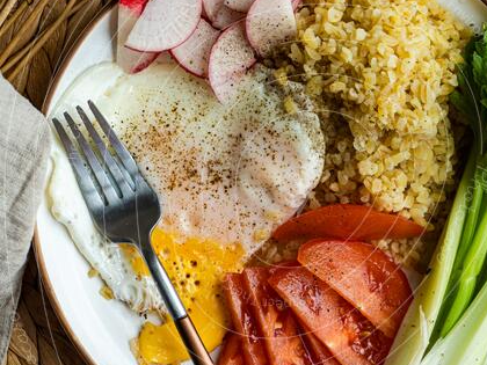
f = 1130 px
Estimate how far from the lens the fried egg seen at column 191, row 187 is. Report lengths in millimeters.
It's roughly 450 millimeters from the lens.
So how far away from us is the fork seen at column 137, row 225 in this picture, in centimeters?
Depth: 43.9 centimeters.
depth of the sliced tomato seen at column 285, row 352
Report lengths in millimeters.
About 442 millimeters from the camera.
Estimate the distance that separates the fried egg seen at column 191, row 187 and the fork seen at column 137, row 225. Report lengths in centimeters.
Roughly 2.8 centimeters in a straight line.
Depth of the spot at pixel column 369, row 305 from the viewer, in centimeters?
43.7 centimeters from the camera.
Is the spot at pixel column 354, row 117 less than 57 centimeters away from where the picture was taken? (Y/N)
Y
